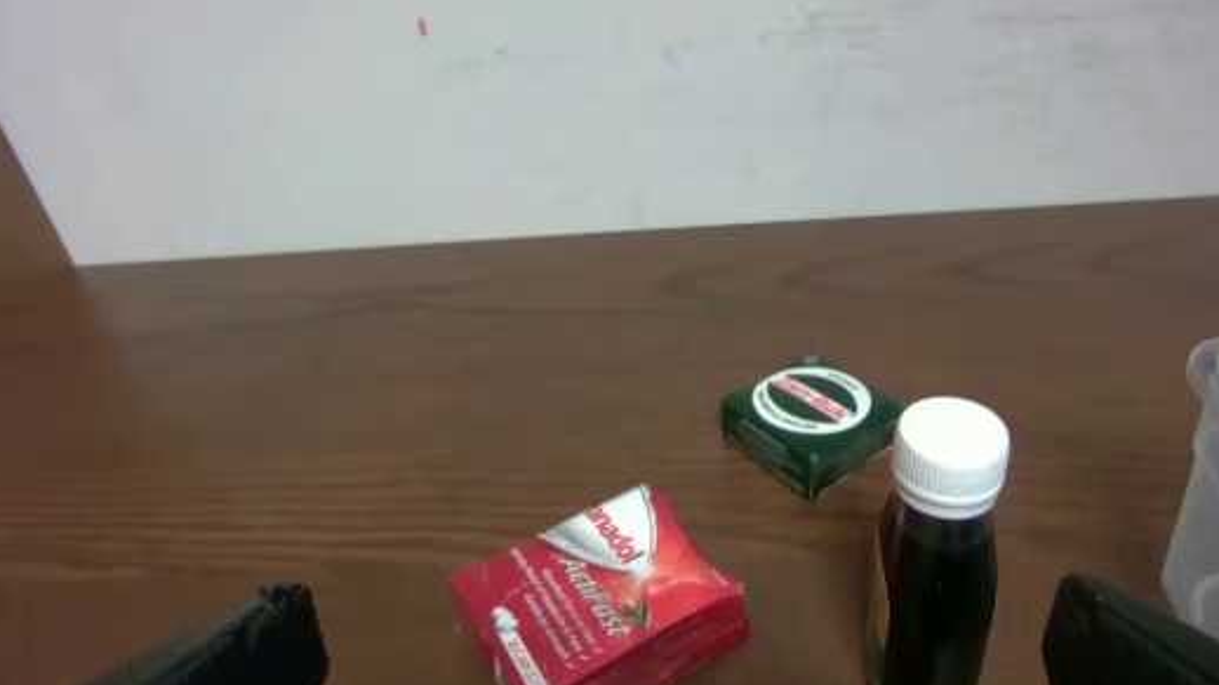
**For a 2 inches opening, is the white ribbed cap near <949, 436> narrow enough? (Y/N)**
Y

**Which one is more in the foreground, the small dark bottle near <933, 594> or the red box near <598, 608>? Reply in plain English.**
Of the small dark bottle near <933, 594> and the red box near <598, 608>, the camera is closer to the small dark bottle.

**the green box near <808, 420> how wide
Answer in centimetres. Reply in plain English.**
Measured across, the green box near <808, 420> comes to 6.4 centimetres.

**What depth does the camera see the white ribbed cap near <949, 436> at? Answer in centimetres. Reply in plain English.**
From the viewpoint of this photo, the white ribbed cap near <949, 436> is 20.7 centimetres away.

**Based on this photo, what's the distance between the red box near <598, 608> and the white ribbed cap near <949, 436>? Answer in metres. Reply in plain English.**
The 3D distance between the red box near <598, 608> and the white ribbed cap near <949, 436> comes to 0.131 metres.

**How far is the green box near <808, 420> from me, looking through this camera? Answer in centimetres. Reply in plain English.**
From the viewpoint of this photo, the green box near <808, 420> is 35.5 centimetres away.

